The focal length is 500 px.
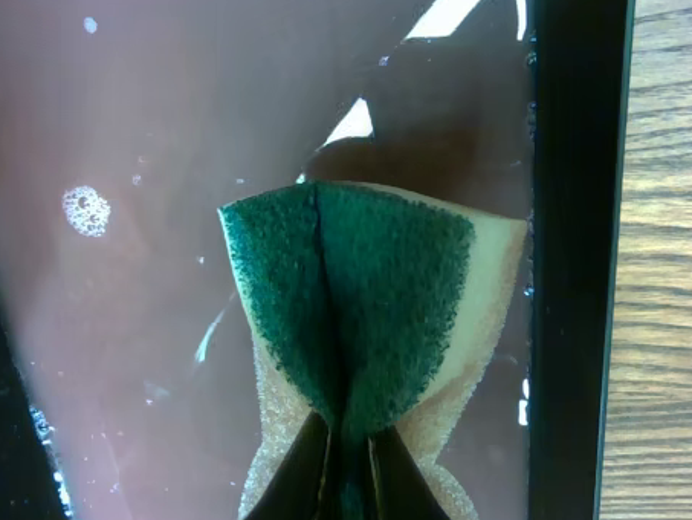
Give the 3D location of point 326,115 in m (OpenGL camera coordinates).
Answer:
(-0.005, 0.039, -0.132)

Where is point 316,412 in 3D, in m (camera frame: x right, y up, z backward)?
(-0.005, -0.027, -0.087)

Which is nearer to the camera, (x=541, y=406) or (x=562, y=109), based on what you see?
(x=562, y=109)

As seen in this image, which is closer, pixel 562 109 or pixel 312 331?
pixel 312 331

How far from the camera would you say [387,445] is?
0.077 meters

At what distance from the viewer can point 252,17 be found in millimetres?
127

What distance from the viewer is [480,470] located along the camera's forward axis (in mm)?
162

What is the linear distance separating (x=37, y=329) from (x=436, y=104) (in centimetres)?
14.8

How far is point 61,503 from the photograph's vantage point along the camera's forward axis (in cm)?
18.8

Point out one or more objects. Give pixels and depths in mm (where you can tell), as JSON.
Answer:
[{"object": "green-and-yellow sponge", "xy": [359, 303], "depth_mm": 95}, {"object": "black glossy tray", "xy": [581, 210]}]

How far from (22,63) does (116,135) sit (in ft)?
0.107

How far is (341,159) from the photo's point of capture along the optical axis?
0.136 metres

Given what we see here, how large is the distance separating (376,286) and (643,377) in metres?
0.102

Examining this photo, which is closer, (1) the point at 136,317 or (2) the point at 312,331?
(2) the point at 312,331

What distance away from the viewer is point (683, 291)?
137 mm

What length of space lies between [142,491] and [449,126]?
168mm

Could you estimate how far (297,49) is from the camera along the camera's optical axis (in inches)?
5.05

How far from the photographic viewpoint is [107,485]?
0.607ft
